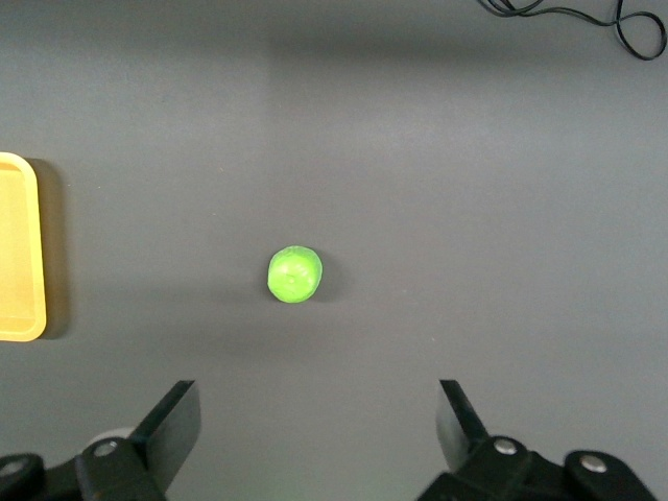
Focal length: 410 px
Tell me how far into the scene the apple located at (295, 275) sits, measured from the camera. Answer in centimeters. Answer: 50.8
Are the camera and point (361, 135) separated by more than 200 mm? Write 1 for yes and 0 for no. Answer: 1
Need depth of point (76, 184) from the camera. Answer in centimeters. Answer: 56.2
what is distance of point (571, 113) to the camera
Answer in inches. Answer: 21.4
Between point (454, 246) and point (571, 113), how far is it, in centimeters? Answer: 23.8
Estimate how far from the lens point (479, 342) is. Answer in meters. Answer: 0.603
